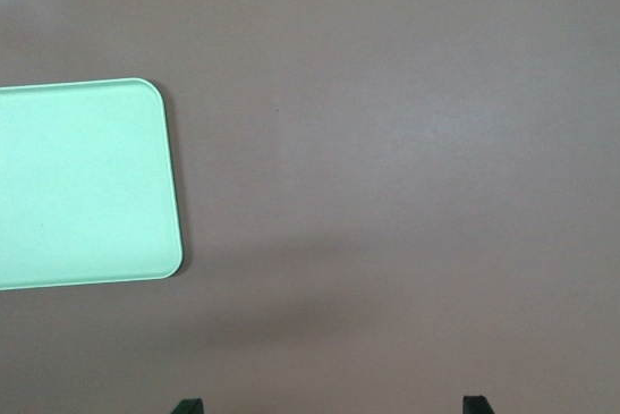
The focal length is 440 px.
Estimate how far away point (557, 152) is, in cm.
58.0
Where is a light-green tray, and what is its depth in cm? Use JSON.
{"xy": [86, 201], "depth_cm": 59.0}
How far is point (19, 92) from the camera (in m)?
0.57
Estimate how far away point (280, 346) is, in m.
0.62
